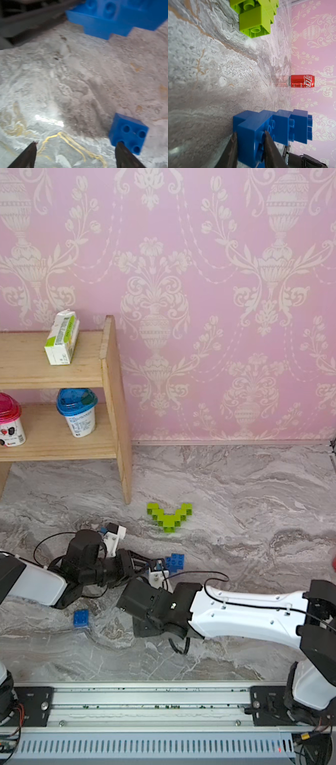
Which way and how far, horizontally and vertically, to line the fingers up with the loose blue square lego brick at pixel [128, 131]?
Right 5.7 cm, then up 0.1 cm
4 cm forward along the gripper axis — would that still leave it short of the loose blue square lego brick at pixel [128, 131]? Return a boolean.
False
